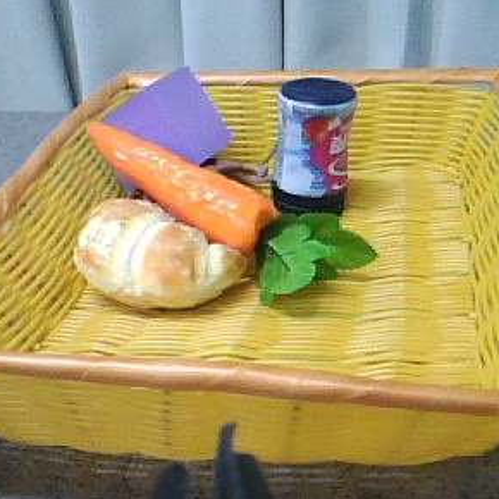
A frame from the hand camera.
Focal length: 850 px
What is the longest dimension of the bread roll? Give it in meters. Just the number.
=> 0.08
